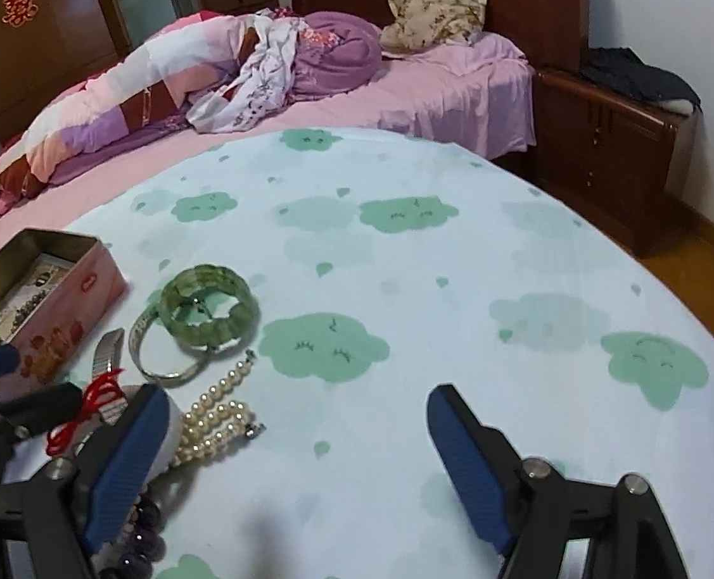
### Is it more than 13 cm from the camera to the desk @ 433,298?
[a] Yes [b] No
[a]

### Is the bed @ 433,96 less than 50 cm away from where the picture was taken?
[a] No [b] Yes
[a]

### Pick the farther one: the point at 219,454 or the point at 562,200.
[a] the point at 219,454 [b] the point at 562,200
[b]

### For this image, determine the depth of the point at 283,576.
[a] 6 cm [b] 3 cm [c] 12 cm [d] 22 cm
[c]

